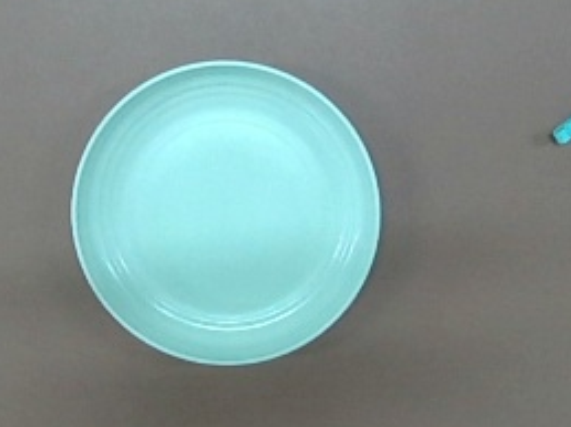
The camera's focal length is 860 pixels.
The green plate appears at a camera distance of 22.2 in.
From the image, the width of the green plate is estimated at 7.7 in.
